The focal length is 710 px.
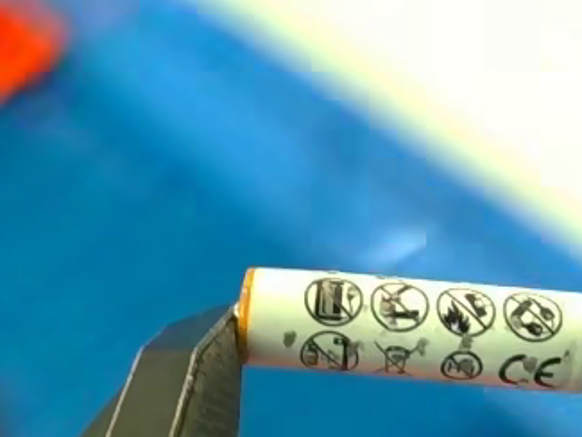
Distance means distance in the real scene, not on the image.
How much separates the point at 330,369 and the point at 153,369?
2.9cm

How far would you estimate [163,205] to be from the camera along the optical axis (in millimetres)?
210

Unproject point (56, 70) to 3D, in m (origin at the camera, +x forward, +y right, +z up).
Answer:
(0.241, -0.078, 0.049)

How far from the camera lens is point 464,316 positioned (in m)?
0.093

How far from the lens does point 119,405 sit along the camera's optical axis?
0.230 feet

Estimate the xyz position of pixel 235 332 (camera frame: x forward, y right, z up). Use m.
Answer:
(0.093, -0.007, -0.015)

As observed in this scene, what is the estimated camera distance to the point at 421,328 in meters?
0.093

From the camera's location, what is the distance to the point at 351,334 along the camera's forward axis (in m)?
0.093

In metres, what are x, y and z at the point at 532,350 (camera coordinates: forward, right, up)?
(0.091, 0.032, -0.017)

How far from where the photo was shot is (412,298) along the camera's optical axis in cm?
9.4

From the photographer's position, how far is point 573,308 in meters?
0.093

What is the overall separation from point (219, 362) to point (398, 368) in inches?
1.01

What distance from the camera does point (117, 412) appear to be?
0.069 meters

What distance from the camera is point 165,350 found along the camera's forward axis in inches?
3.09
